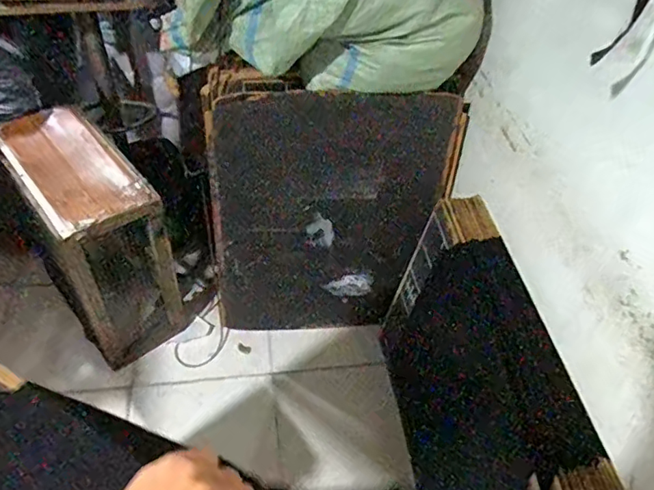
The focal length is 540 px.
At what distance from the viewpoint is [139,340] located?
5.793 feet

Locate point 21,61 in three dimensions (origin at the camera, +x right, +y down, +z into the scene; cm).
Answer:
(-87.6, -52.5, 154.8)

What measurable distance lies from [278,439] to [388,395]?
1.161 feet

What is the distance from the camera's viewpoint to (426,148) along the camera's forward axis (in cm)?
145.1

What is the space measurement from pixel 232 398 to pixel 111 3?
1215 millimetres

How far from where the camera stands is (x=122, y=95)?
1.932m

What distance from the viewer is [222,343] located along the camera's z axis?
1.646m

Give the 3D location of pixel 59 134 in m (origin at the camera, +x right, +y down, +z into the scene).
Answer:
(-0.667, -0.276, 1.348)

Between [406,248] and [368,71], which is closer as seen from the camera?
[368,71]

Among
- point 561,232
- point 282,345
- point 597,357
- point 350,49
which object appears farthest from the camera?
point 282,345

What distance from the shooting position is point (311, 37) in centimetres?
108.8

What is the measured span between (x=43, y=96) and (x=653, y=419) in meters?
1.767

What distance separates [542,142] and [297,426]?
41.50 inches

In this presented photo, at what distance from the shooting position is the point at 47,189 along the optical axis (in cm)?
140.2

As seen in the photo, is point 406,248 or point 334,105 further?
point 406,248

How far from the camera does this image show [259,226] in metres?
1.510

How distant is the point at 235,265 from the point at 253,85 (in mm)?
540

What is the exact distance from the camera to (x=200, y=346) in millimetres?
1638

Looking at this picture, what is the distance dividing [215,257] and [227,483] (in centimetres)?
119.4

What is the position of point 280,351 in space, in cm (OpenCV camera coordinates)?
(-14.5, 32.9, 167.2)

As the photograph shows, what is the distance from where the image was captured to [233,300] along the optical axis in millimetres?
1635

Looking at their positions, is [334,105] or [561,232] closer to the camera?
[561,232]

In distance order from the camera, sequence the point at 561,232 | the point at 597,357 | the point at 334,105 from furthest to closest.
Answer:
the point at 334,105 > the point at 561,232 > the point at 597,357
